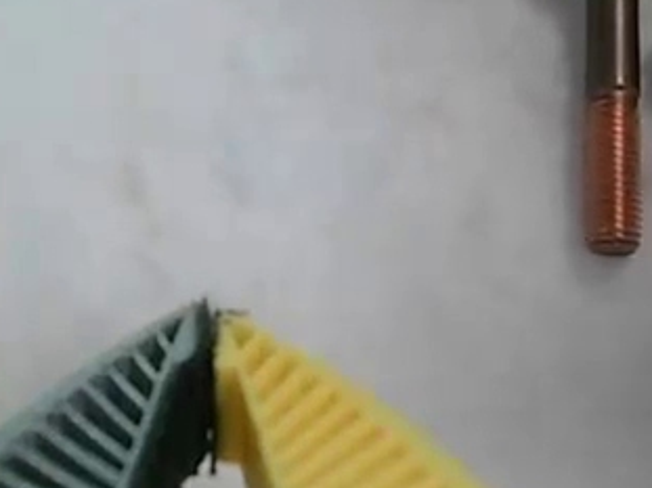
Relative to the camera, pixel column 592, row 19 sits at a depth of 181 mm.
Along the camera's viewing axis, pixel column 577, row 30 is 187 mm out.
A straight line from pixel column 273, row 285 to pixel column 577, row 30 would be 79 mm long.
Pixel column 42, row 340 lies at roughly 194 mm from the camera.
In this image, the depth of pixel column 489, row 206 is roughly 180 mm.
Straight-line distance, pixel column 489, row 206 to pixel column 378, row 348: 34 mm.
